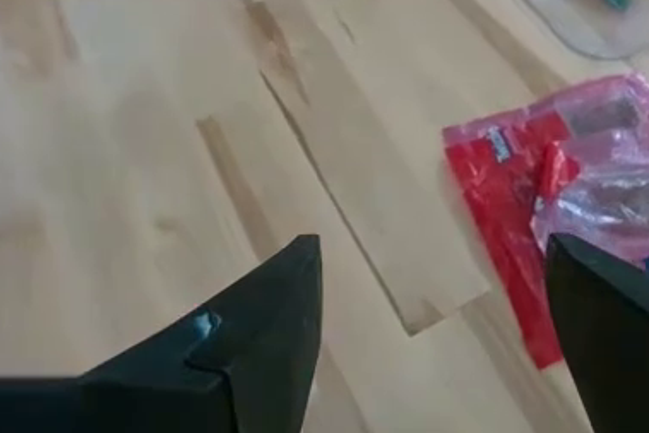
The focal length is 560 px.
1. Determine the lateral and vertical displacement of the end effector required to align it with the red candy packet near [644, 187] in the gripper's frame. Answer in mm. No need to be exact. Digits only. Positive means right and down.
[104, 43]
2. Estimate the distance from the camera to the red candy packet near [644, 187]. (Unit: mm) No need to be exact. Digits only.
258
